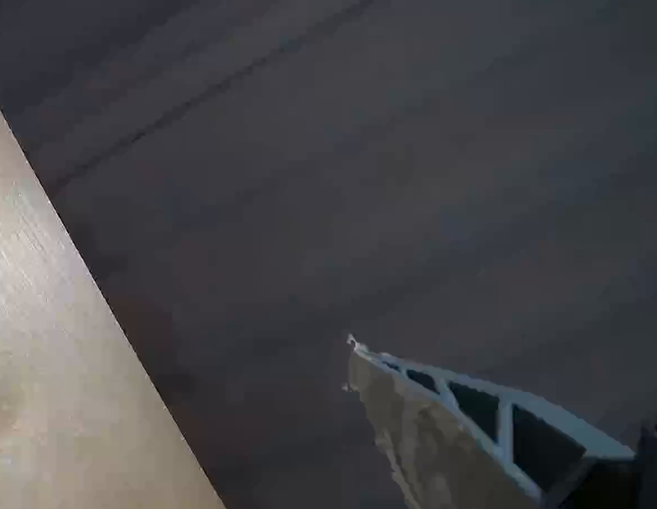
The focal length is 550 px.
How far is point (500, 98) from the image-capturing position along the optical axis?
90.9cm

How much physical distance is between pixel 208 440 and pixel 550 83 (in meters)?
0.874

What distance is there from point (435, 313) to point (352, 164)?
0.953ft

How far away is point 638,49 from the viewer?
0.895 meters

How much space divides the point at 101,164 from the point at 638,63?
91.6 cm

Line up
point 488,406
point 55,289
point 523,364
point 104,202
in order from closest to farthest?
point 488,406 → point 55,289 → point 104,202 → point 523,364

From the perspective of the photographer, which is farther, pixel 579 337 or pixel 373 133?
pixel 579 337

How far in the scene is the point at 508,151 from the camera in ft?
3.045

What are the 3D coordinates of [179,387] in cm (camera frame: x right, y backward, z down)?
(-27.4, -103.2, 26.2)

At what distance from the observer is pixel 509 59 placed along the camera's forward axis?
894 mm

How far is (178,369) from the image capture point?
1.023 meters

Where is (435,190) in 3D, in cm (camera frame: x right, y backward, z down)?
(17.8, -94.1, -10.4)

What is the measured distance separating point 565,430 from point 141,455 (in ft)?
1.232

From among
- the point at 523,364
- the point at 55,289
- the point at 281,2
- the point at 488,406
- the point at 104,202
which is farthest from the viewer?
the point at 523,364

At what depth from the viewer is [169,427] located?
0.445 metres

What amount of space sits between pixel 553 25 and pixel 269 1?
0.451 metres

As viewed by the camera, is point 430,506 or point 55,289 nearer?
point 430,506

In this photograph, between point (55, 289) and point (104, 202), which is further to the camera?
point (104, 202)

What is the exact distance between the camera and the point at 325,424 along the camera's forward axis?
104.5cm

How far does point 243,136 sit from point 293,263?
0.779 ft

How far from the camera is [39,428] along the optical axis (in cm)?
29.7

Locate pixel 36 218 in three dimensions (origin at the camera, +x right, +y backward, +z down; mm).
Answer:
(-219, -379, -25)

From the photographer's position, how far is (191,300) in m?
0.987
